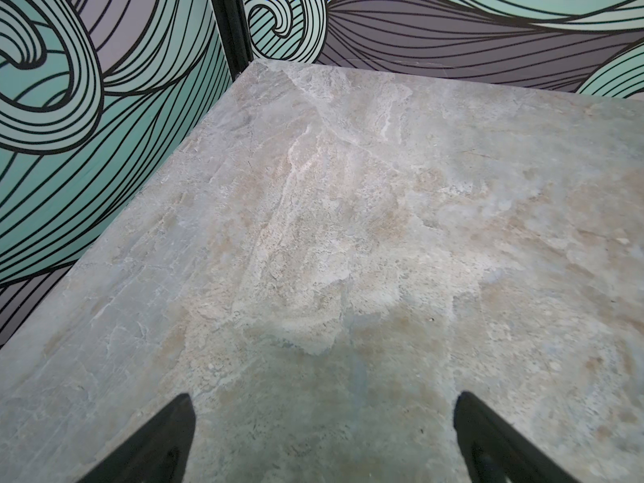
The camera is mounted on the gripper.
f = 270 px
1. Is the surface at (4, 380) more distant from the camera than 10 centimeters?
yes
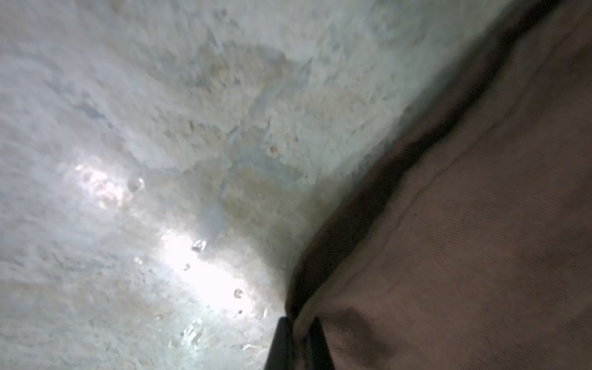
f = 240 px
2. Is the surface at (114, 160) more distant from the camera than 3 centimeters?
yes
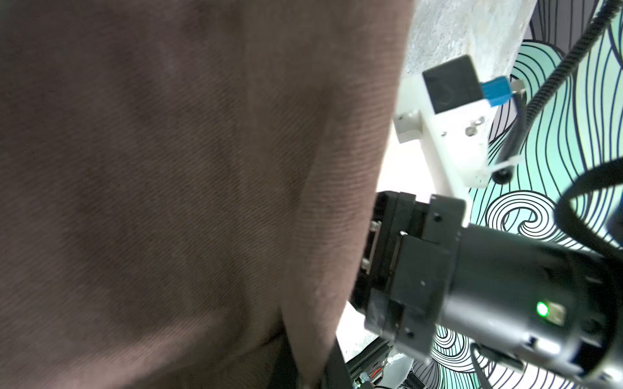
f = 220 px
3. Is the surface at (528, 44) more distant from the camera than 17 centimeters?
yes
